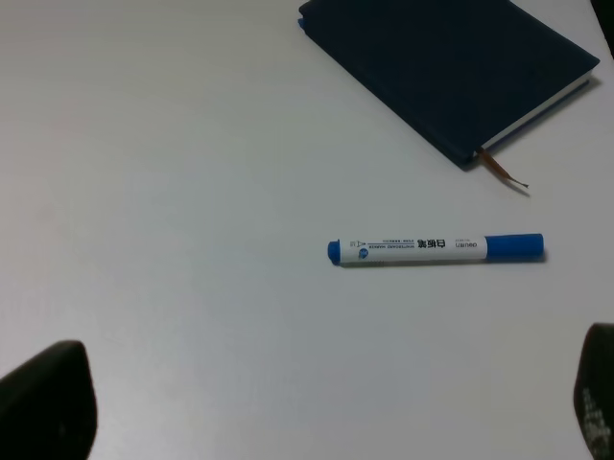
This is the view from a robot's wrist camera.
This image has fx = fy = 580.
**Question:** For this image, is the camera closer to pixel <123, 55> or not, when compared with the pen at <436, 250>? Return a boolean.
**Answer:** False

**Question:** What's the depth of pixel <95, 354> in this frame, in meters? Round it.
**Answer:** That's 0.36 m.

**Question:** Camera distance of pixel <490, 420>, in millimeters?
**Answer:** About 335 mm.

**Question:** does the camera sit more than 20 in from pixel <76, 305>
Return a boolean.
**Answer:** False

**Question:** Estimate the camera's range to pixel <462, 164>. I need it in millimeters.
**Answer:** Maybe 438 mm.

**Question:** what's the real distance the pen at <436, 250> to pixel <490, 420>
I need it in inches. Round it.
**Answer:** Roughly 4 in.

